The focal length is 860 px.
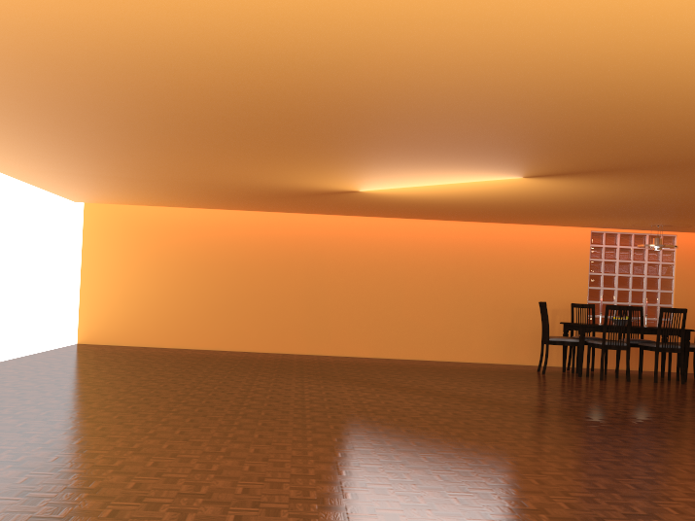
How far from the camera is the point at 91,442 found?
410 cm

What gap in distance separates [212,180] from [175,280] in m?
3.39

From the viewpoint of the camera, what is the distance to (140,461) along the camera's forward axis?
3.73 m

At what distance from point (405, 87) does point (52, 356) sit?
6.01m

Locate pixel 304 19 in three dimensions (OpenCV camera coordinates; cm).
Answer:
(-15, -83, 299)

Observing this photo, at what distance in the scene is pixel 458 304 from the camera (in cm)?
1080

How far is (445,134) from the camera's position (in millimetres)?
4965

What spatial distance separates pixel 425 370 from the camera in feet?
30.3

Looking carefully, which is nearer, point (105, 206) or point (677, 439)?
point (677, 439)

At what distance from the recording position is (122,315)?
10.6 m

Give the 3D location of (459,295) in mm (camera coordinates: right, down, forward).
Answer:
(1389, 433, 10809)

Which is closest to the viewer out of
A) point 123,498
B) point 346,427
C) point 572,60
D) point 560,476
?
point 123,498

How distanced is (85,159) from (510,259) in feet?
19.5

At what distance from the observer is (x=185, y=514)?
2.90 m

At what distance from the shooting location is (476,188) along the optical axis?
23.8 feet

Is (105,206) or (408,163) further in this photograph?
(105,206)

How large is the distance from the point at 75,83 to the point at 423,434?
2666 millimetres

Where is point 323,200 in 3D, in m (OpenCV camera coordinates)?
(-0.25, -0.61, 8.77)

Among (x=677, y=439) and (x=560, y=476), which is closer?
(x=560, y=476)

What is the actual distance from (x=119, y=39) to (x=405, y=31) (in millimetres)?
1104

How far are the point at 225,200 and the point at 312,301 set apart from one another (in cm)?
209

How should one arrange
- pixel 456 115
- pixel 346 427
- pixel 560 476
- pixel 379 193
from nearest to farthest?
1. pixel 560 476
2. pixel 456 115
3. pixel 346 427
4. pixel 379 193

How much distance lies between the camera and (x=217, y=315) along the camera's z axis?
10637 mm
